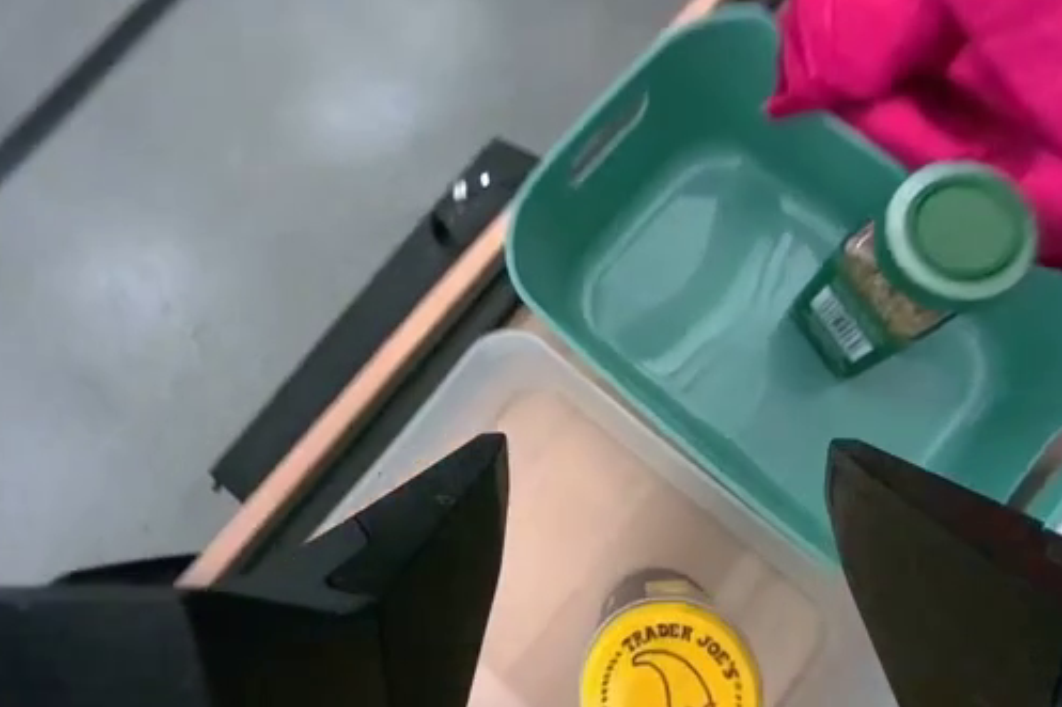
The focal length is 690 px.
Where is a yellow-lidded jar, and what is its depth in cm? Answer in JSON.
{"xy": [663, 665], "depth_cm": 18.4}
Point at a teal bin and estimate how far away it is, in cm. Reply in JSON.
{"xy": [627, 238], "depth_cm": 32.1}
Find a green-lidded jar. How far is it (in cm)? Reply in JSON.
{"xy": [926, 270], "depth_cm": 20.2}
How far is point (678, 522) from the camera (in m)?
0.297
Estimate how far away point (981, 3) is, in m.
0.248
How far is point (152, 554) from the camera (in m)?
1.139
